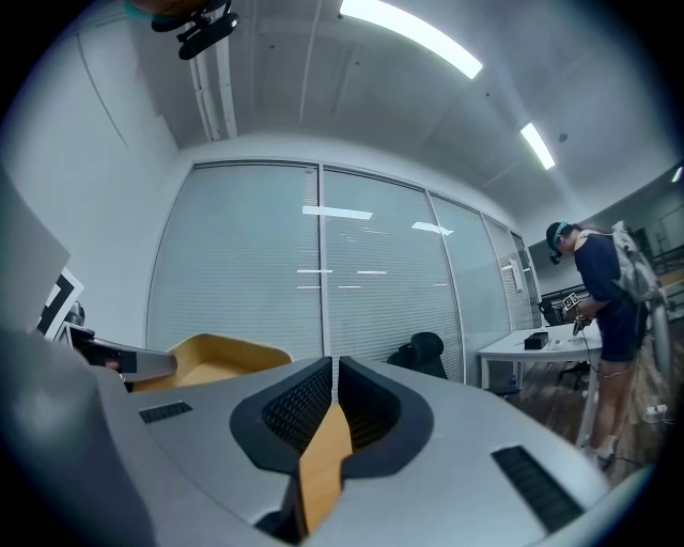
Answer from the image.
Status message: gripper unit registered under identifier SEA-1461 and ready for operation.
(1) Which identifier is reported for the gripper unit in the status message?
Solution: The reported identifier is SEA-1461.
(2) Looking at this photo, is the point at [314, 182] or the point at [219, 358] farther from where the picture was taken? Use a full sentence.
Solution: Of the pair the point at [314, 182] and the point at [219, 358], the one farther out is the point at [314, 182].
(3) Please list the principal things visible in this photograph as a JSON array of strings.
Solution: ["gripper", "yellow tray", "glass partition", "black chair", "white table", "person", "backpack", "ceiling lights"]
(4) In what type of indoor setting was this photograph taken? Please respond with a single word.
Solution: Office
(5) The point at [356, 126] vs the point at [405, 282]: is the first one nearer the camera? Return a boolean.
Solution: False
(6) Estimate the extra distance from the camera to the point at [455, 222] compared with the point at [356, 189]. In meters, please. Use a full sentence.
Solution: The extra depth of the point at [455, 222] over the point at [356, 189] is 0.27 metres.
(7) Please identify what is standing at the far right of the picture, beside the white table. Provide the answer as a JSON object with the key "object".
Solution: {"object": "person"}
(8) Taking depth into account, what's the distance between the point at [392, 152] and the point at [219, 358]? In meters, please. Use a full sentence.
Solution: As the crow flies, the point at [392, 152] to the point at [219, 358] is 2.15 metres.
